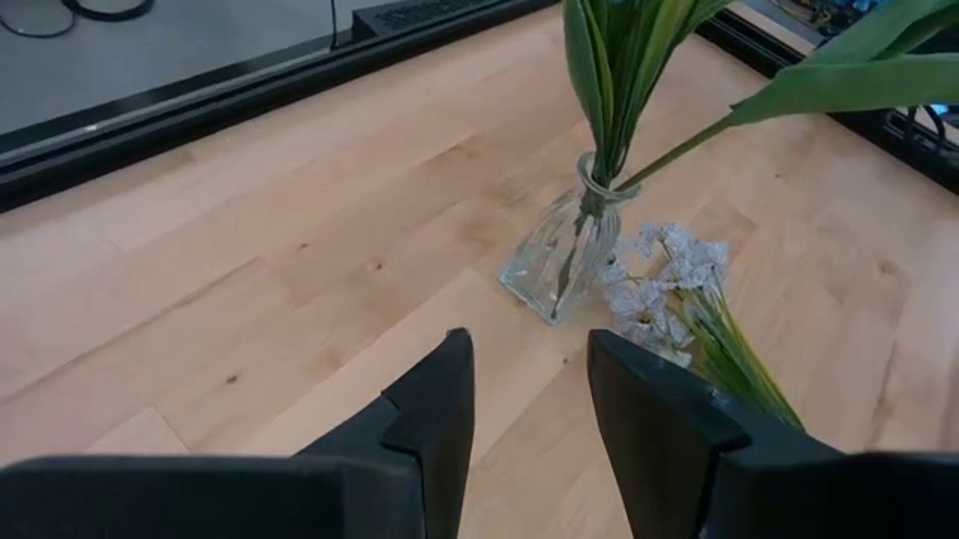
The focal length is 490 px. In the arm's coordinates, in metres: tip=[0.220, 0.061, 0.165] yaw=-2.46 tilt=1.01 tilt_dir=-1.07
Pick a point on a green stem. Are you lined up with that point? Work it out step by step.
Green stem: at (634, 180)
Where the gripper would land if it went straight down: (415, 508)
Offset right in the image ≈ 0.087 m
Offset up in the image ≈ 0.141 m
Image right, in the arm's axes = (cos(yaw), sin(yaw)) = (cos(-2.46), sin(-2.46)) = (-0.777, -0.630)
Image up, in the arm's axes = (-sin(yaw), cos(yaw)) = (0.630, -0.777)
Move = offset right × image right + offset up × image up = 0.087 × (-0.777, -0.630) + 0.141 × (0.630, -0.777) = (0.021, -0.164) m
Goal = tip + move = (0.220, 0.061) + (0.021, -0.164) = (0.241, -0.103) m
Length of the move = √(0.021² + (-0.164)²) = 0.165 m
Lined up (within 0.02 m)? 0.165 ≥ 0.02, so no
